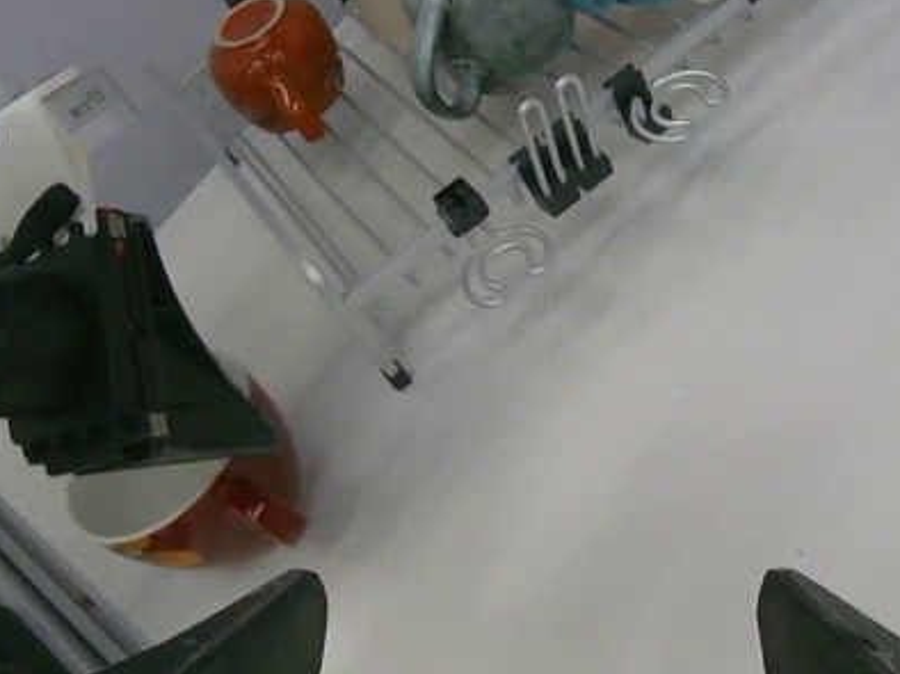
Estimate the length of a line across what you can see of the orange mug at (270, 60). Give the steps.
Physical size ≈ 8.1 cm
Edge pixels: (213, 41), (343, 84)
Apparent size = √((343 - 213)² + (84 - 41)²) = 137 px
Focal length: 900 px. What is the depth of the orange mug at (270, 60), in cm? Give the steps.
Depth = focal length × physical size / apparent size = 900 × 8.1 / 137 = 53.2 cm
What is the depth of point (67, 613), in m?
0.526
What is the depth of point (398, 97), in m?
0.637
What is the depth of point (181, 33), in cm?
68.0
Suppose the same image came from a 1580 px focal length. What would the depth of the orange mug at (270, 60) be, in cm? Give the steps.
Depth = focal length × physical size / apparent size = 1580 × 8.1 / 137 = 93.4 cm
